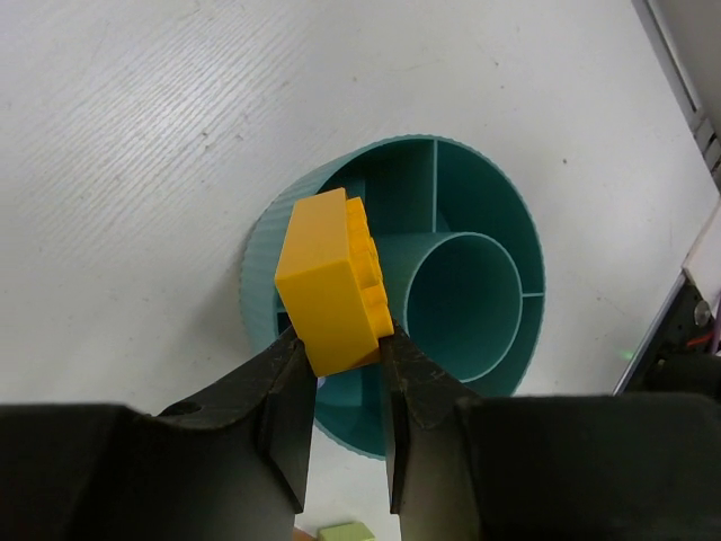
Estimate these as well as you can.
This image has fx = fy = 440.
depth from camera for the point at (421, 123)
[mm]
304 millimetres
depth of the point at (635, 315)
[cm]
43.1 centimetres
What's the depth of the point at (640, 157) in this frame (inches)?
16.5 inches
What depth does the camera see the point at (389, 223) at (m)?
0.228 metres
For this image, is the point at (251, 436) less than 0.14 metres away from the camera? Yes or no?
yes
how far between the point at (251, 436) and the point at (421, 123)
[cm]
27.8 centimetres
